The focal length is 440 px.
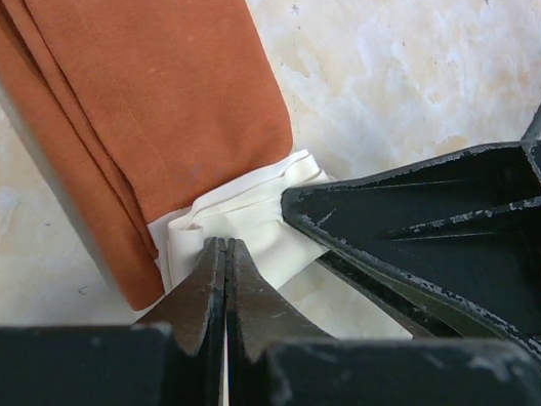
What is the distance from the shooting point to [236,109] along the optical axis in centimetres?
16.1

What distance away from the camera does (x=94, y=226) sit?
134mm

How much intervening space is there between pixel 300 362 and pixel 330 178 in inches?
6.55

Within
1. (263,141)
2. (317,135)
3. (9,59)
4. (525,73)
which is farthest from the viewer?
(525,73)

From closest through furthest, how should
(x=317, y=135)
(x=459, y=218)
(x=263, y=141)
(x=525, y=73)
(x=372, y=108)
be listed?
(x=459, y=218) < (x=263, y=141) < (x=317, y=135) < (x=372, y=108) < (x=525, y=73)

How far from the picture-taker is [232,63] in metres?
0.162

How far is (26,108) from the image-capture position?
125mm

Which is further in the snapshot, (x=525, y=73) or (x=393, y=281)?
(x=525, y=73)

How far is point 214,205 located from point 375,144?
0.100m

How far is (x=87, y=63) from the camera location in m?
0.134

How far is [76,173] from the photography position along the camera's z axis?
5.19 inches

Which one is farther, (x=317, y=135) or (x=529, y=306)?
(x=317, y=135)

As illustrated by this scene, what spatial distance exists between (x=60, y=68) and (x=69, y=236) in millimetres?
52

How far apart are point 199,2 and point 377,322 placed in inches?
6.21

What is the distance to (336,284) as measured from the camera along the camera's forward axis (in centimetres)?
19.7

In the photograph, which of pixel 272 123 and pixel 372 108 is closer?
pixel 272 123

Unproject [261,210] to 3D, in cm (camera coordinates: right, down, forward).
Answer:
(-0.4, 0.3, 16.0)

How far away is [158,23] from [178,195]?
0.196ft

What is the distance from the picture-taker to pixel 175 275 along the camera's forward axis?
140 millimetres

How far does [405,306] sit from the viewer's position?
0.152 meters

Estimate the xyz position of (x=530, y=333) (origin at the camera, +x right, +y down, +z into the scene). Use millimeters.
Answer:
(70, 36, 129)

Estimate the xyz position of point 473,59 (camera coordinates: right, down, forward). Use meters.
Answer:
(0.120, -0.085, 0.273)

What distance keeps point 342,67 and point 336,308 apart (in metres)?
0.108
